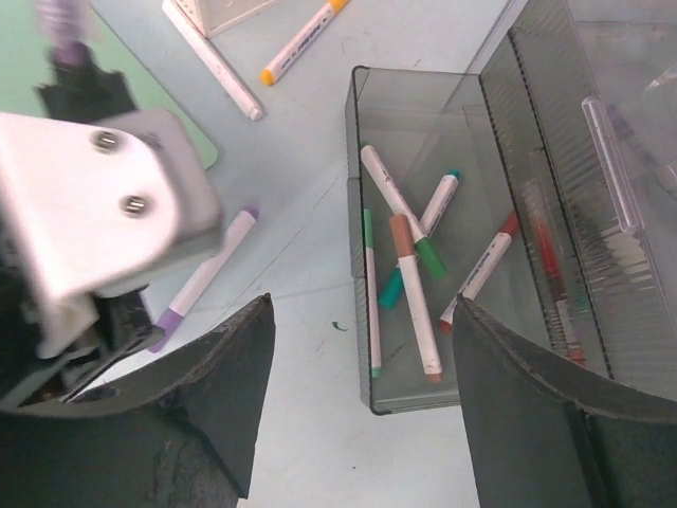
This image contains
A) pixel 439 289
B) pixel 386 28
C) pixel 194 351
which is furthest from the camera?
pixel 386 28

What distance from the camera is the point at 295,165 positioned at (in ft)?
1.189

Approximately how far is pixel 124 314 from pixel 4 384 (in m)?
0.036

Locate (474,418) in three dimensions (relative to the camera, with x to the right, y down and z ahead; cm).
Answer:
(3.5, 4.2, 11.5)

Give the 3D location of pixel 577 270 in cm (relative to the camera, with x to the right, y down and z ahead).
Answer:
(13.9, 1.0, 25.6)

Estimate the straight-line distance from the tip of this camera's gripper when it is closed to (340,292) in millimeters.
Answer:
195

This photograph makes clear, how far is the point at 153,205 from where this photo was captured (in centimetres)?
11.7

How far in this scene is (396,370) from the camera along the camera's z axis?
33.2 centimetres

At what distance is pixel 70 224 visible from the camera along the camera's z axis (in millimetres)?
113

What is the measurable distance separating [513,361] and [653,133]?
0.275m

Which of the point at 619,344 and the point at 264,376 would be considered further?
the point at 619,344

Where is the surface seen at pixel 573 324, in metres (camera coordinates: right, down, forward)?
(0.148, 0.044, 0.276)

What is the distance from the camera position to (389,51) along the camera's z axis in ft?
1.305

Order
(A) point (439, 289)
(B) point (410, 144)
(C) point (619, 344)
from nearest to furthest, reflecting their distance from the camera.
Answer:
(C) point (619, 344) < (A) point (439, 289) < (B) point (410, 144)

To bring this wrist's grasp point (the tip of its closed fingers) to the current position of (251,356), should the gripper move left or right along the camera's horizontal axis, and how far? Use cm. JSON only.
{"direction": "left", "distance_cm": 3.0}

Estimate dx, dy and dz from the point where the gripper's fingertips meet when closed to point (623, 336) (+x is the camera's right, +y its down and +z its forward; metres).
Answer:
(0.140, 0.026, 0.076)

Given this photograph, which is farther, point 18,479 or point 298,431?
point 298,431

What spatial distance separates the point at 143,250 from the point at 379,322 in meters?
0.236

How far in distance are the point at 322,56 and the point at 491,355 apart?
0.349 metres

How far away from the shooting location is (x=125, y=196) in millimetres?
116

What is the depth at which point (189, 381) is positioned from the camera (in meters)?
0.082

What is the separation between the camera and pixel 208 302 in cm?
33.1

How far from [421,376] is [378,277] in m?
0.079

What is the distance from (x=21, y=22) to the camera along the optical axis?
1.190ft

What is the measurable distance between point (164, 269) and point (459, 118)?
0.325 metres

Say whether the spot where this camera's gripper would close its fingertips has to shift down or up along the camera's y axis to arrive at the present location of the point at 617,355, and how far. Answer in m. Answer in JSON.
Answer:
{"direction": "down", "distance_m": 0.037}
